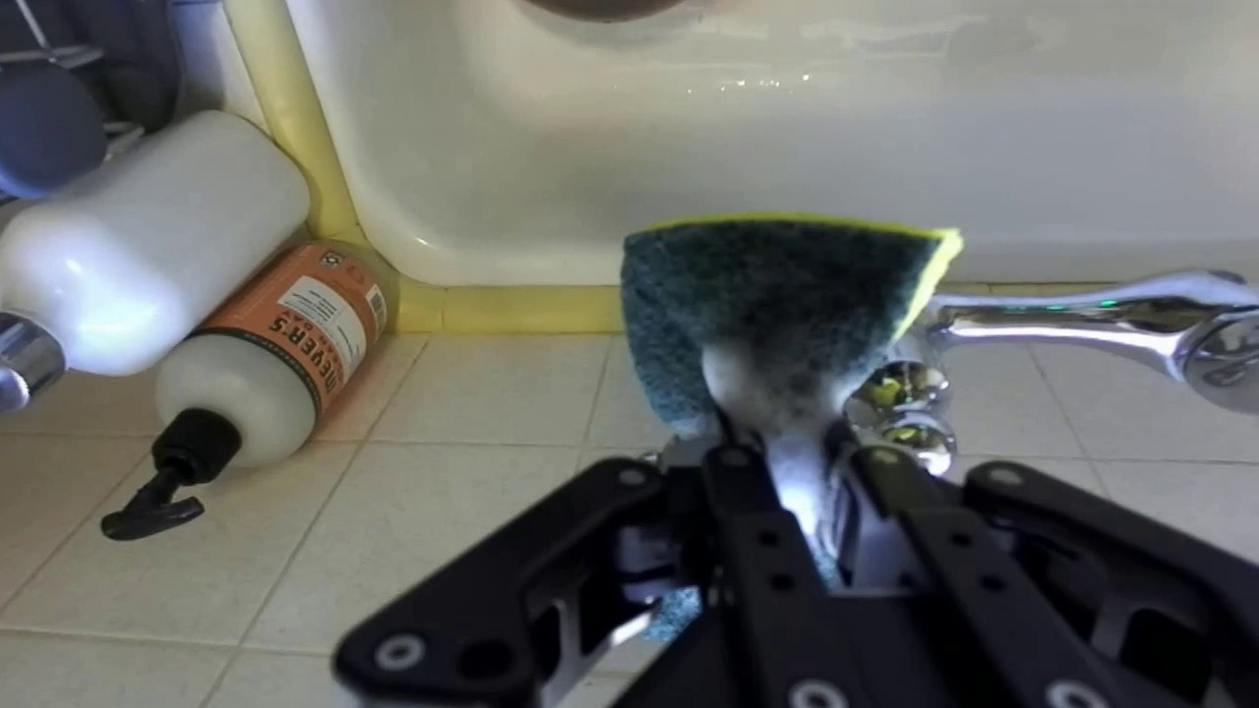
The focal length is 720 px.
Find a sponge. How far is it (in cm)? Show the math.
Location: (776, 280)
Edge pixels: (622, 273), (862, 382)
Span in pixels = √((862 − 622)² + (382 − 273)²) = 264 px
True span ≈ 5.4 cm
Distance from the camera = focal length × true span ÷ span in pixels = 720 × 5.4 ÷ 264 = 14.7 cm
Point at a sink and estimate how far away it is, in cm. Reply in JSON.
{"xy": [886, 166], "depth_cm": 44.7}
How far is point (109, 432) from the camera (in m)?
0.366
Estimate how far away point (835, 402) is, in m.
0.146
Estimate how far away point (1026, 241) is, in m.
0.376
